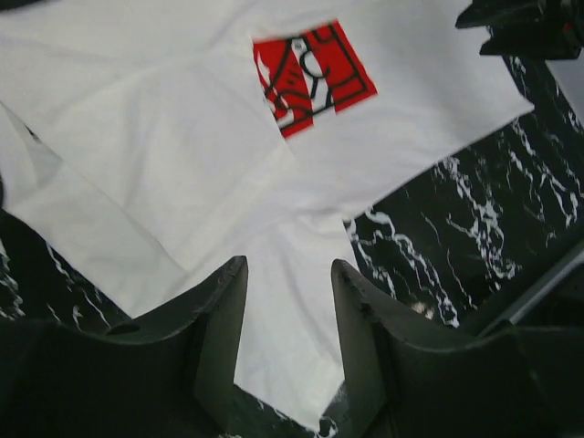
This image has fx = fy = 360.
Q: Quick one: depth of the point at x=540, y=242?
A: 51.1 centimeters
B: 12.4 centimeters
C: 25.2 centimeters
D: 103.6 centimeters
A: A
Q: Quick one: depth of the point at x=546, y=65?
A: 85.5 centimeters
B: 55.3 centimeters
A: B
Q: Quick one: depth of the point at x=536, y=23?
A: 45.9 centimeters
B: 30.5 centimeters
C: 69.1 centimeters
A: B
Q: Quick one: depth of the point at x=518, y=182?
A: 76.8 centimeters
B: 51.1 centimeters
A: B
